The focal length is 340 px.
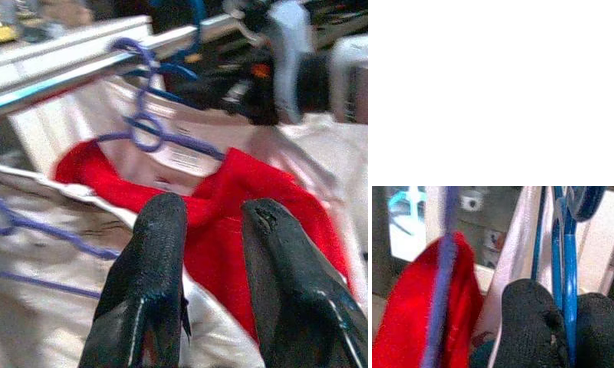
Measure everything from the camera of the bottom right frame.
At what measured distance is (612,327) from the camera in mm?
71

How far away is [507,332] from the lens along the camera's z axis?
7.3cm

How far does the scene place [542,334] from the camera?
2.68 inches

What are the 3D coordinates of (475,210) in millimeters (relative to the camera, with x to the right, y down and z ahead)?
(-43, -170, 870)

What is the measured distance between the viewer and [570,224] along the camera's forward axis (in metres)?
0.086

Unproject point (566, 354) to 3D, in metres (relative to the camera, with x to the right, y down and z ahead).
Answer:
(0.015, 0.016, 0.067)

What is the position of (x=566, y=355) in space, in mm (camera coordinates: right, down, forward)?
(15, 16, 67)

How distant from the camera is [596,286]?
77.3 centimetres

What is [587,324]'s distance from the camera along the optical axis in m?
0.073

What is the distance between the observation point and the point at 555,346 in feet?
0.216

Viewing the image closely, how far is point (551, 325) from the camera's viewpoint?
0.072 m

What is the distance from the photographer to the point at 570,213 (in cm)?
8.1
